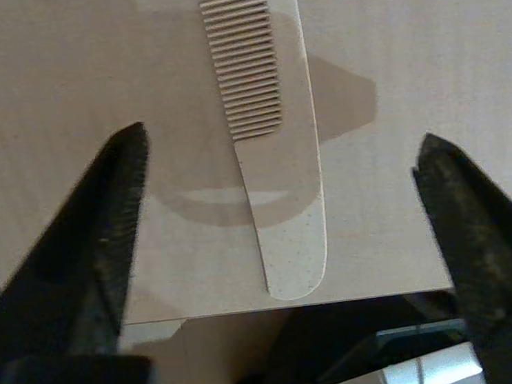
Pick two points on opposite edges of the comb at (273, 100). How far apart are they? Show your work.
Physical size ≈ 2.8 cm
Endpoints: (224, 111), (311, 93)
Size in the image = sqrt((311 - 224)^2 + (111 - 93)^2) = 89 px
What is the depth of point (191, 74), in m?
0.134
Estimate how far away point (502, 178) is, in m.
0.156
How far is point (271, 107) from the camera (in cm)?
14.0
